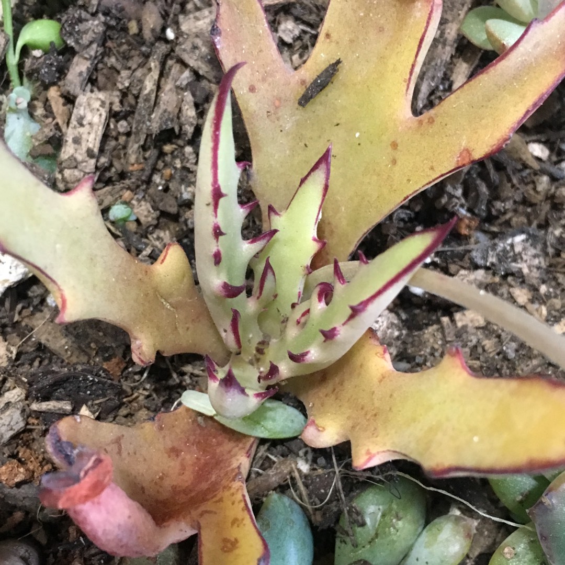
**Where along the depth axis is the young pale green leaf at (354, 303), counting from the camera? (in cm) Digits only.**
14.7

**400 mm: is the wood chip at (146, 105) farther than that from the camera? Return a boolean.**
false

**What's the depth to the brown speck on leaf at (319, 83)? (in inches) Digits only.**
6.9

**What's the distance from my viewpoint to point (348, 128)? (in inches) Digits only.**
6.9

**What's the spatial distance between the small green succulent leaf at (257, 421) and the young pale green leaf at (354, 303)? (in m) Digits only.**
0.039

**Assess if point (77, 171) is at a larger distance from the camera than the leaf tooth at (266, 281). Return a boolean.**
true

